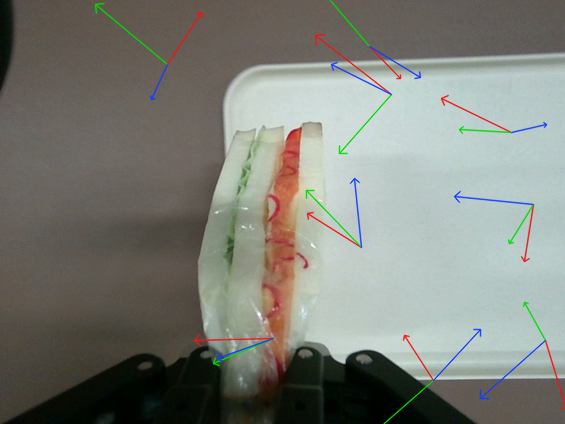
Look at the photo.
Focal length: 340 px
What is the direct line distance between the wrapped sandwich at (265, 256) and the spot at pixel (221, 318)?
1.2in or so.
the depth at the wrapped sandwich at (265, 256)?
That's 5.6in.
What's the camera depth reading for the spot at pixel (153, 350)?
Roughly 12.4in.
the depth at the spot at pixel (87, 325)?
It's 12.4in away.
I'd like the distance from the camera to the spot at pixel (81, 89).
Looks like 11.4in.
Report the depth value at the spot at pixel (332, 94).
Roughly 11.1in.
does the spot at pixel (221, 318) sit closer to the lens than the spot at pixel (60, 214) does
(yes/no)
Yes.
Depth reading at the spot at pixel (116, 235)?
12.0in from the camera.
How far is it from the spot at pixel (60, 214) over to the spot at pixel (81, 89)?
Estimated: 4.3in.
